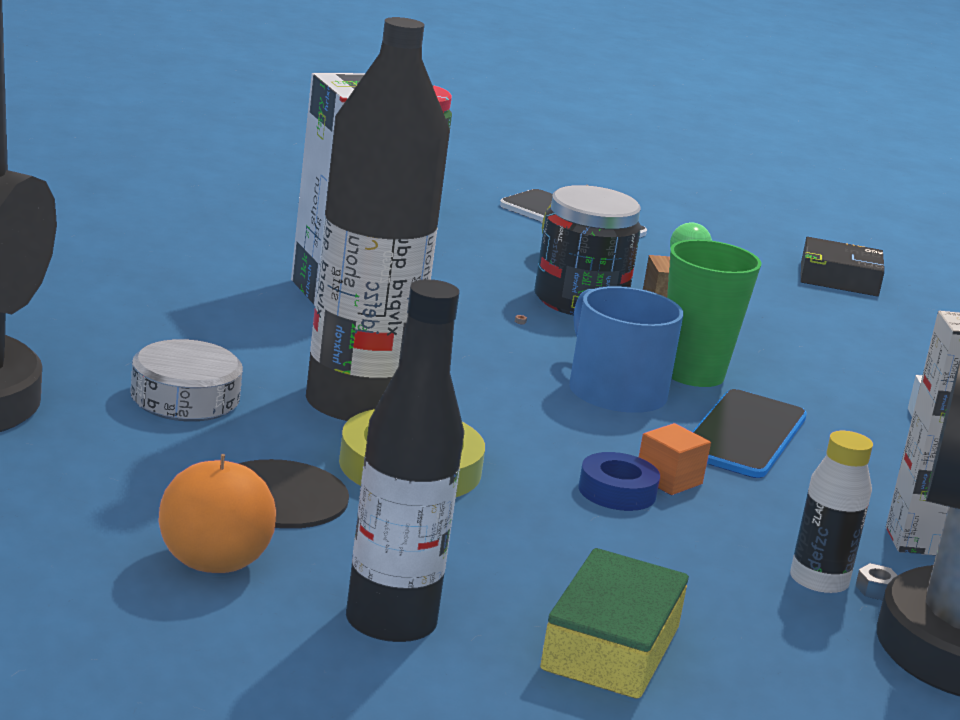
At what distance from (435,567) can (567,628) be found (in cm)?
9.2

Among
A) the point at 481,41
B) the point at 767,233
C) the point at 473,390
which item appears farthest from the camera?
the point at 481,41

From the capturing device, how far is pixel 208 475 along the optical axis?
124.9 cm

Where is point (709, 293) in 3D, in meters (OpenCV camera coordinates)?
(0.194, -0.056, 1.626)

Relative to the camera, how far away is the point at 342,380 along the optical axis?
1.502 meters

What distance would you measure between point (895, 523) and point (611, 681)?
0.344 metres

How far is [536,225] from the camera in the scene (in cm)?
200.7

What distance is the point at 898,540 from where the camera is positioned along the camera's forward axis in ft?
4.700

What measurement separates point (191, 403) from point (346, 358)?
0.408 feet

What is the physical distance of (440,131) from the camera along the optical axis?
56.86 inches

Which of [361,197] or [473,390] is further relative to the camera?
[473,390]

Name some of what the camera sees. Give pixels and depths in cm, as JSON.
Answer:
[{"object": "cube", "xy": [676, 457], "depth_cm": 145.6}, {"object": "bottle", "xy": [834, 515], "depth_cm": 133.6}]

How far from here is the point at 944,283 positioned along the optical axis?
200.9 centimetres

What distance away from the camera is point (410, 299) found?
115.8cm

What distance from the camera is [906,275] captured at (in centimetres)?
201.7

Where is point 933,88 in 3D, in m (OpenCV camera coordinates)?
(0.661, -0.396, 2.804)

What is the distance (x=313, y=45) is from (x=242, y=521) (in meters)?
1.424

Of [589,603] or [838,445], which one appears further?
[838,445]
